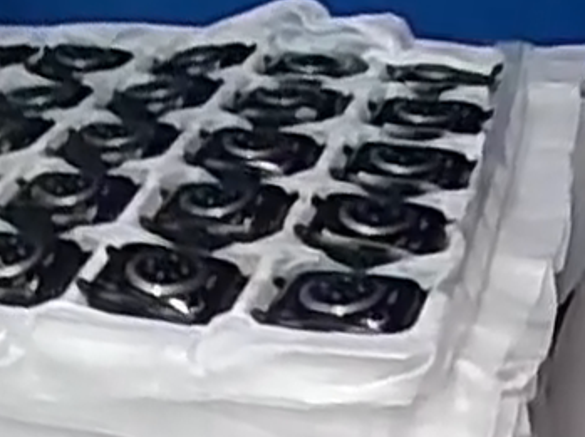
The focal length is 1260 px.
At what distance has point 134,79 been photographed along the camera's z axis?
0.522m

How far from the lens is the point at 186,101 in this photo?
1.619 feet

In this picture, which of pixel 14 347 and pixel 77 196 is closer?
pixel 14 347

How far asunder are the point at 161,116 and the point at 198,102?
0.061 ft

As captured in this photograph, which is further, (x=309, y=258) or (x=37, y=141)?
(x=37, y=141)

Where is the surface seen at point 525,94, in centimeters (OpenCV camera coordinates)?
(8.9, -4.8, 50.2)

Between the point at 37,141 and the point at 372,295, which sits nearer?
the point at 372,295

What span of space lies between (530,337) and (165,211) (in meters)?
0.127

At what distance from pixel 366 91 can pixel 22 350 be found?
190mm

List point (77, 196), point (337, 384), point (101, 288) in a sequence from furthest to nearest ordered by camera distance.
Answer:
point (77, 196)
point (101, 288)
point (337, 384)

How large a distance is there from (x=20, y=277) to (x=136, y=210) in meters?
0.052

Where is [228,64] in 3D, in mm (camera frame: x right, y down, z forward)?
(-26, -63, 523)

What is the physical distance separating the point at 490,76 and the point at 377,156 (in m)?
0.077

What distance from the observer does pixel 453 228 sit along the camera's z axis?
1.320 feet

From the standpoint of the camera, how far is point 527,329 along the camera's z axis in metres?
0.379

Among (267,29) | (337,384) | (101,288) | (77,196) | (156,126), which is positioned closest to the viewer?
(337,384)

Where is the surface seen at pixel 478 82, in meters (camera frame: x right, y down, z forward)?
(0.070, -0.051, 0.492)

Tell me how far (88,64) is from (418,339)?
0.846ft

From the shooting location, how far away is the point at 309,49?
53.3 centimetres

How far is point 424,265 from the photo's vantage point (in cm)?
38.2

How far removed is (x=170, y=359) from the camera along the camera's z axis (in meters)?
0.352

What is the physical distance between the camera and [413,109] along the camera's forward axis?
477mm

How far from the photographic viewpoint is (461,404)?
0.351 meters
